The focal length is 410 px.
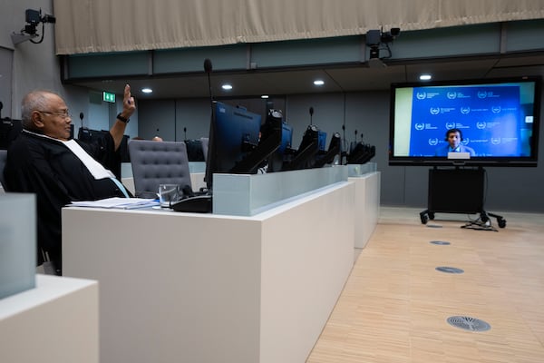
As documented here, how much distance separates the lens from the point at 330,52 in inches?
230

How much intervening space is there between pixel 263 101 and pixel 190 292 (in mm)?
994

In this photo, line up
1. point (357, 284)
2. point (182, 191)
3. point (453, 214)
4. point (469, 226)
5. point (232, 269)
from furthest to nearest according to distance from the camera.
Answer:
point (453, 214) > point (469, 226) > point (357, 284) > point (182, 191) > point (232, 269)

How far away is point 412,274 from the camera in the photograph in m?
3.26

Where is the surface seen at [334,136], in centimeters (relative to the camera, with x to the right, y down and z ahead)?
(55, -40, 364)

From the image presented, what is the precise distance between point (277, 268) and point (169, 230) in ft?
1.25

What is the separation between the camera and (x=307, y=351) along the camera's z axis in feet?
6.13

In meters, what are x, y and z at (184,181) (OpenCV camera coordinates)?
(-0.70, 0.00, 3.30)

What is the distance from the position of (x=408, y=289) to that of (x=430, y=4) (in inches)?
155

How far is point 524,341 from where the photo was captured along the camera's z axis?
208 centimetres

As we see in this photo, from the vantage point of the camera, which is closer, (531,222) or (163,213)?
(163,213)

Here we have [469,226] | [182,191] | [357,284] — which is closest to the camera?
[182,191]

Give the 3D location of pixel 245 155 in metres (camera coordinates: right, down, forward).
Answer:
(-0.11, -0.11, 1.72)

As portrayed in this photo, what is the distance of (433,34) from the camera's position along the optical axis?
17.8ft

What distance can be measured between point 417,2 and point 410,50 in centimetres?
59

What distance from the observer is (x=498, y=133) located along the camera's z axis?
537 centimetres

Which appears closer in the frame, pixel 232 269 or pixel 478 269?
pixel 232 269

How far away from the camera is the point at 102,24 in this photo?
6.64 metres

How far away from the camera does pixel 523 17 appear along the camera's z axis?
487 cm

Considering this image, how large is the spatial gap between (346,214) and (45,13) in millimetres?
6423

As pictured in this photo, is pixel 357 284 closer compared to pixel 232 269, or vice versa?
pixel 232 269

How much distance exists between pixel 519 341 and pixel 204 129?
7882 mm

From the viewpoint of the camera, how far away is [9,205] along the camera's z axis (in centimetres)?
54
